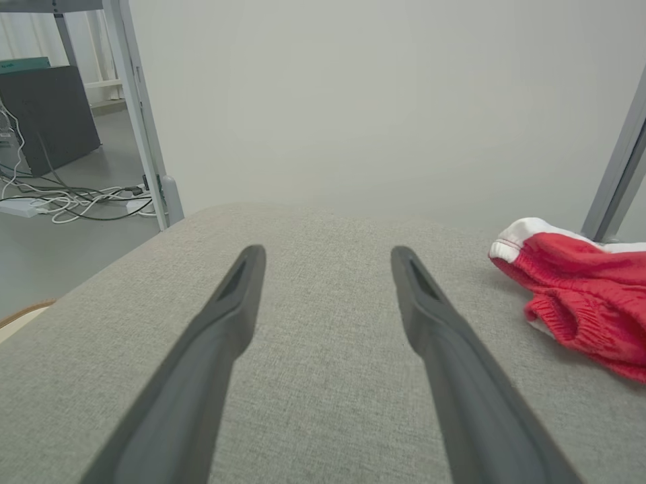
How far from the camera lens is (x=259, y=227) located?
15.78 inches

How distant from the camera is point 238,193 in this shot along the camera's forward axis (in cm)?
86.6

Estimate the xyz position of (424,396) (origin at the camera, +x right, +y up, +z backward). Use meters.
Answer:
(0.060, -0.092, -0.196)

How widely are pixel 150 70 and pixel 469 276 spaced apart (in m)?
0.84

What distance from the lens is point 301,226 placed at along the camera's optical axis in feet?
1.31

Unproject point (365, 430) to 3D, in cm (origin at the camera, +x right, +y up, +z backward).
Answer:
(2.3, -10.3, -18.1)

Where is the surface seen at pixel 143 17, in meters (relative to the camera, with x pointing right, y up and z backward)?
(-0.392, 0.493, -0.710)

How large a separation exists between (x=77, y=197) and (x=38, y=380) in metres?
1.49

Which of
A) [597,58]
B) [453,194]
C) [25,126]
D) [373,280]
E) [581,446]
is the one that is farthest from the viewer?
[25,126]

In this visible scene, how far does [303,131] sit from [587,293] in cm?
61.5

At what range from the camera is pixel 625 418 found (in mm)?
174

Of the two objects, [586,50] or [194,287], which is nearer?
[194,287]

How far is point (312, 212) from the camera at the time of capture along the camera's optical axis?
17.16 inches

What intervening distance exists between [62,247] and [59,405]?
3.883 feet

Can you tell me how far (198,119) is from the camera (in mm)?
796

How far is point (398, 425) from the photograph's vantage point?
182 mm

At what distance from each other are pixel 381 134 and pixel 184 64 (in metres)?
0.47

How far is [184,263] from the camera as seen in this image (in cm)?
33.9

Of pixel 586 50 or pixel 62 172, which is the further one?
pixel 62 172

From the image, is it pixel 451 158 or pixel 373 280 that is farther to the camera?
pixel 451 158

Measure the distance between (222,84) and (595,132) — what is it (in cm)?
73.5

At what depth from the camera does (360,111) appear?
0.65 m

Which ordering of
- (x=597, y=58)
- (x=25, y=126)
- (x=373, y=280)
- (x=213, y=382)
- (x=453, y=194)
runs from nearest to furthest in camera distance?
1. (x=213, y=382)
2. (x=373, y=280)
3. (x=597, y=58)
4. (x=453, y=194)
5. (x=25, y=126)
